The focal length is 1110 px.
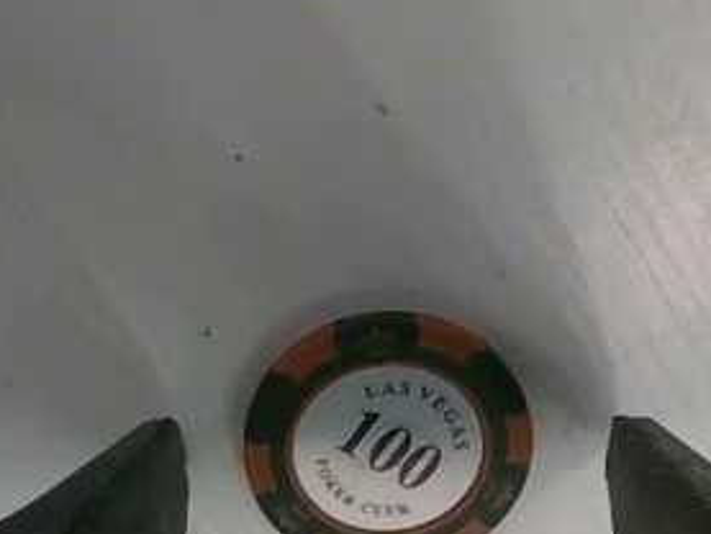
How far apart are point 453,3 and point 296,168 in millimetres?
28

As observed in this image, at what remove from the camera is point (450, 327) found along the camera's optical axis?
147 mm

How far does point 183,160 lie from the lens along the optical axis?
139mm

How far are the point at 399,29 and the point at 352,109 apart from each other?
0.011 m

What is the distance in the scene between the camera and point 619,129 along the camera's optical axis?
138mm

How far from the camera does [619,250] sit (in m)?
0.144

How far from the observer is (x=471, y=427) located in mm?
152

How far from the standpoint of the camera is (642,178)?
0.141 metres

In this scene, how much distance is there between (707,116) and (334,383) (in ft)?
0.195

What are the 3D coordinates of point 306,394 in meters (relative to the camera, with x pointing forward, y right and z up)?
(0.150, -0.006, -0.017)

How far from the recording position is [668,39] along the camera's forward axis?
13.4cm

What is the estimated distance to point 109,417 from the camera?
0.498 feet

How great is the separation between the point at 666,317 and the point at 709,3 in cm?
4.2

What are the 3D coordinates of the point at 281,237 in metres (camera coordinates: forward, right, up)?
(0.143, -0.009, 0.004)

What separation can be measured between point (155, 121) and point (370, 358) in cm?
4.1

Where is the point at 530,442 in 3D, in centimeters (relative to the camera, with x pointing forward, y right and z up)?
(15.3, 2.5, -2.5)

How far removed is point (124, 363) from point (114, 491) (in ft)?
0.119

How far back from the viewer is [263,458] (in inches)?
6.02
